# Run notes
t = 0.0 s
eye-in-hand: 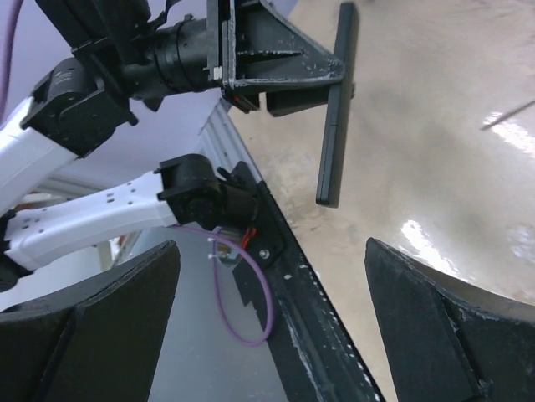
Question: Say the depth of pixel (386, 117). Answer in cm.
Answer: 37.5 cm

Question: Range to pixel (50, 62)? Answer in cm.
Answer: 51.5 cm

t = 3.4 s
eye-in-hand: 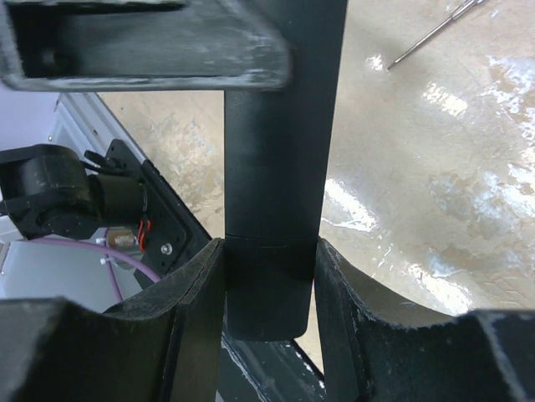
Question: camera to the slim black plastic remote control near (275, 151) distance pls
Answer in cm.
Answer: 11.4 cm

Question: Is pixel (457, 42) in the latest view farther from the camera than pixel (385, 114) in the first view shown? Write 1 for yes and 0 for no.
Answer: 0

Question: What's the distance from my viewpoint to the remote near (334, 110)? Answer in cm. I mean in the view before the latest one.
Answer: 22.6 cm

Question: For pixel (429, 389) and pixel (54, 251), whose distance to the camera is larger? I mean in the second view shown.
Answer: Pixel (54, 251)

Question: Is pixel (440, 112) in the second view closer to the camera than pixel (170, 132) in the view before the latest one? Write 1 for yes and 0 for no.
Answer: 1

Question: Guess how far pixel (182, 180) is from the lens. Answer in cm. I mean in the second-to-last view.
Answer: 41.1 cm

